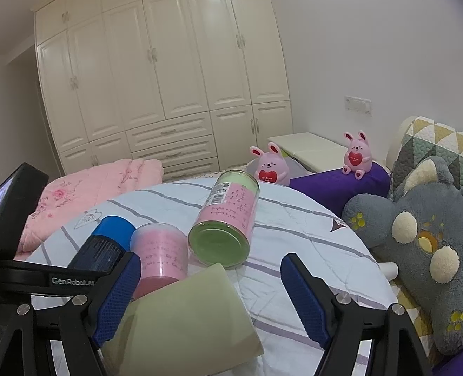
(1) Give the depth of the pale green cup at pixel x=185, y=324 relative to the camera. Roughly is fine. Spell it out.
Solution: ten centimetres
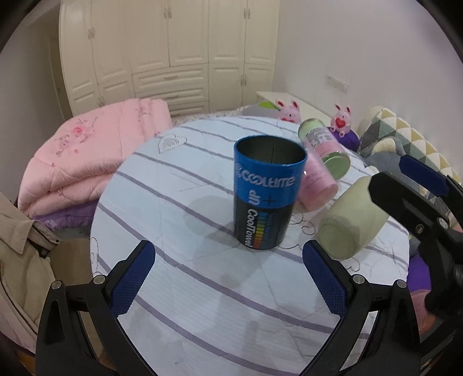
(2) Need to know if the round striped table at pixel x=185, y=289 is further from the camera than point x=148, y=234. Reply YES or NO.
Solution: NO
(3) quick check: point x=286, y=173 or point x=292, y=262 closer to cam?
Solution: point x=286, y=173
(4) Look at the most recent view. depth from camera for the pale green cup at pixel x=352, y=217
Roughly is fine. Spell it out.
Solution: fifteen centimetres
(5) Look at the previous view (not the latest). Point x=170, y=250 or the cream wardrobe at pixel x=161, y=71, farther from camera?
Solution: the cream wardrobe at pixel x=161, y=71
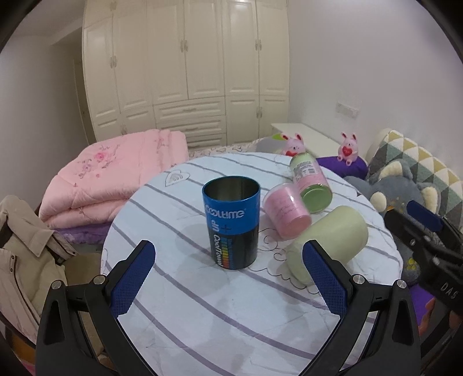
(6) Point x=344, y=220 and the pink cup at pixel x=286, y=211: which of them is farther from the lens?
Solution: the pink cup at pixel x=286, y=211
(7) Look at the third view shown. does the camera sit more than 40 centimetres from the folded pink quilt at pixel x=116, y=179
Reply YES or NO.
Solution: YES
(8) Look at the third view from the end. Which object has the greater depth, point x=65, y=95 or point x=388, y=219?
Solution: point x=65, y=95
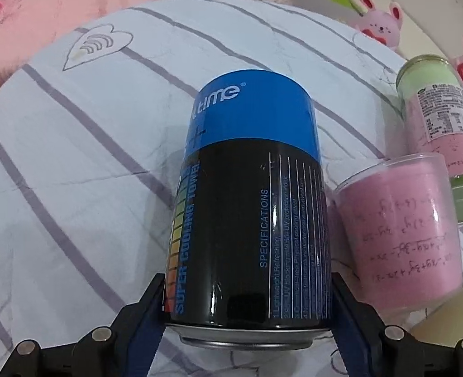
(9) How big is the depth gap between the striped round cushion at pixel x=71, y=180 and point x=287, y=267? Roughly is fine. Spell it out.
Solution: seven centimetres
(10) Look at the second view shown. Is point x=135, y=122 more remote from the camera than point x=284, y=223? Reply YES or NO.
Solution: YES
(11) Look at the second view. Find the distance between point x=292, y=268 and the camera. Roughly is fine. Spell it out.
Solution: seventeen centimetres
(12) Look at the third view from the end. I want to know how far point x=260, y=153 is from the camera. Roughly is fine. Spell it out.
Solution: seventeen centimetres
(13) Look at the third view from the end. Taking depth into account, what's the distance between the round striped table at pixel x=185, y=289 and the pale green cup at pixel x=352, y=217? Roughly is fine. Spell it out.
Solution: nineteen centimetres
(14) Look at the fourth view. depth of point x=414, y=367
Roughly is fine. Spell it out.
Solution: five centimetres
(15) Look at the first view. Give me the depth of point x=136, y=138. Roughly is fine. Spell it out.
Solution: one hundred eighty-one centimetres
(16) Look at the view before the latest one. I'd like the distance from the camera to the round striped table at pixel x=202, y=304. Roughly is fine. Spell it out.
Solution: eighteen centimetres
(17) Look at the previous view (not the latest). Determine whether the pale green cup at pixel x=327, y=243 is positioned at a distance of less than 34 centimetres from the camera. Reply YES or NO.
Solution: YES
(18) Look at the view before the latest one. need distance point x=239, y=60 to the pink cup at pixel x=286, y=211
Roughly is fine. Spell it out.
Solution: one hundred ninety-three centimetres
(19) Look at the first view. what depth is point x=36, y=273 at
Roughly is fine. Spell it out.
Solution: eight centimetres
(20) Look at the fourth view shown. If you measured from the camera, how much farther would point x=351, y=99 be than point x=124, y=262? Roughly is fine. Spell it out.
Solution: eight centimetres
